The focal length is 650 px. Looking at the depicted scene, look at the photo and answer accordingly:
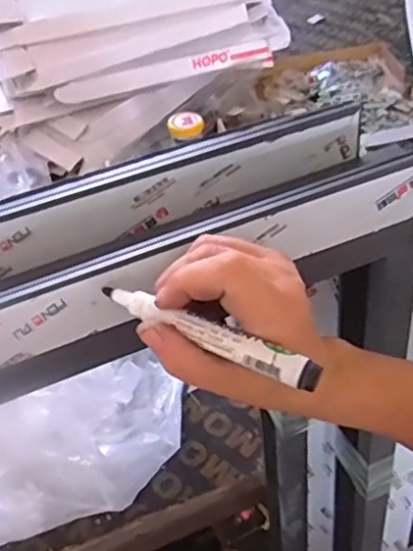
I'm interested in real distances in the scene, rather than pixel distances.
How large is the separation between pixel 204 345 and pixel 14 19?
3.363 feet

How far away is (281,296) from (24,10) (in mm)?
1051

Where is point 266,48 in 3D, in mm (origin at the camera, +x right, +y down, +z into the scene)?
(122, -459, 1371)

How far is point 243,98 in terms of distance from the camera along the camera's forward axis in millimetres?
1381

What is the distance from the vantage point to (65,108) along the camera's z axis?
1.209 m

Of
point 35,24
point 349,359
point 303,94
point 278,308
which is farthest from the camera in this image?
point 303,94

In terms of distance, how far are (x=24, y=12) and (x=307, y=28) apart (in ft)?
2.518

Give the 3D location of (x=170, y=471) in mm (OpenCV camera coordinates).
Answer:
(-46, 250, 810)

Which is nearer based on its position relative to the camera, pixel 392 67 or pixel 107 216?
pixel 107 216

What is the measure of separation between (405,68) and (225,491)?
1.045 meters

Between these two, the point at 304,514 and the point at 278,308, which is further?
the point at 304,514

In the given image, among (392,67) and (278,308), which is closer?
(278,308)

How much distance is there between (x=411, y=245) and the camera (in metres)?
0.448

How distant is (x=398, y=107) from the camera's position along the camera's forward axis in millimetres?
1350

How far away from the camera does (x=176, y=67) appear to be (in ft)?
4.256

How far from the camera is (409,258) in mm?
456

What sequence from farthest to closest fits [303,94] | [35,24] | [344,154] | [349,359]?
[303,94] → [35,24] → [344,154] → [349,359]

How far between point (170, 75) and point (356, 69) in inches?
17.26

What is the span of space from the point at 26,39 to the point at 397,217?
0.922m

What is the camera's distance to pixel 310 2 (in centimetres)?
176.1

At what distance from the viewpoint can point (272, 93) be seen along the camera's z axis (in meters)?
1.450

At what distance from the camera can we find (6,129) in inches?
49.64

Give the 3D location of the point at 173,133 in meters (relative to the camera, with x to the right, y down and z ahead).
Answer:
(-0.057, -0.242, 1.145)
